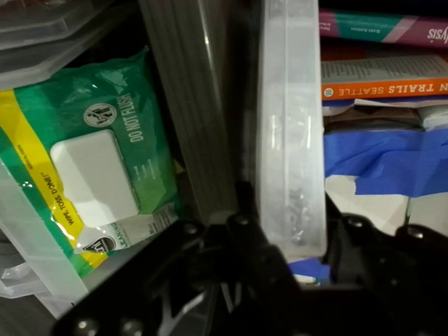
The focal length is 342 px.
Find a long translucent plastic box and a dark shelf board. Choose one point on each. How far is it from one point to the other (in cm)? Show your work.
Long translucent plastic box: at (291, 130), depth ≈ 14.3 cm
Dark shelf board: at (195, 107), depth ≈ 16.2 cm
Offset across the image ≈ 4.3 cm
Depth offset = 16.2 - 14.3 = 1.9 cm
Distance = sqrt(offset across the image^2 + depth offset^2) = sqrt(4.3^2 + 1.9^2) = 4.7 cm
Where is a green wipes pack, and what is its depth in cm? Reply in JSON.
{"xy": [97, 158], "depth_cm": 34.1}
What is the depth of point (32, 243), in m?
0.349
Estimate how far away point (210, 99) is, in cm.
15.8
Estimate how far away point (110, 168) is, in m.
0.349
